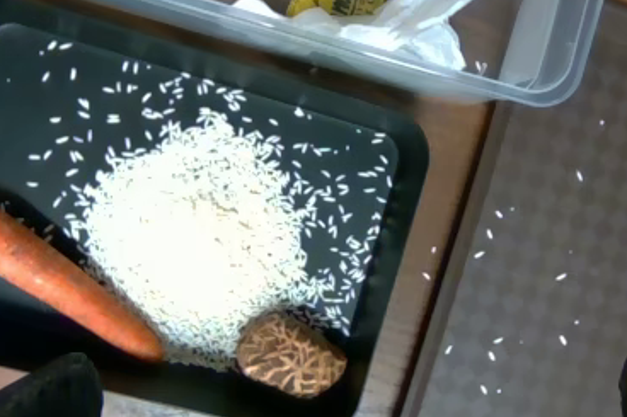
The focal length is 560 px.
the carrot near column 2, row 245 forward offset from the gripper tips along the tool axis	181mm.
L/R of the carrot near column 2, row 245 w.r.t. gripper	Left.
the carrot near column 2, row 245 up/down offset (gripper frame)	Down: 88mm.
